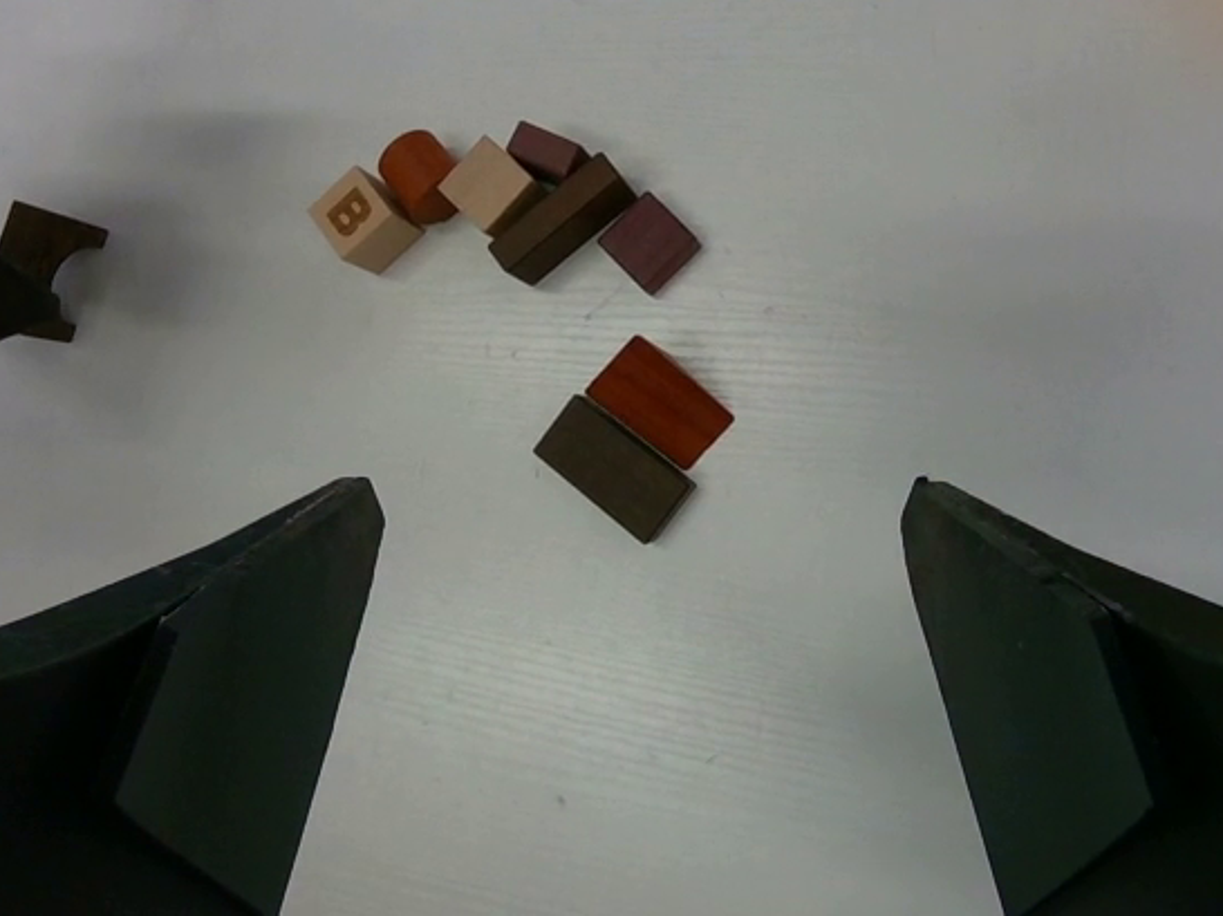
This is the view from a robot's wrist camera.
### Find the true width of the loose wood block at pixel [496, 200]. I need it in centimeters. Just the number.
3.3

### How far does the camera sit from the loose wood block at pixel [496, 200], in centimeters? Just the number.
35.2

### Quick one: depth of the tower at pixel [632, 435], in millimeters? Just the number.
346

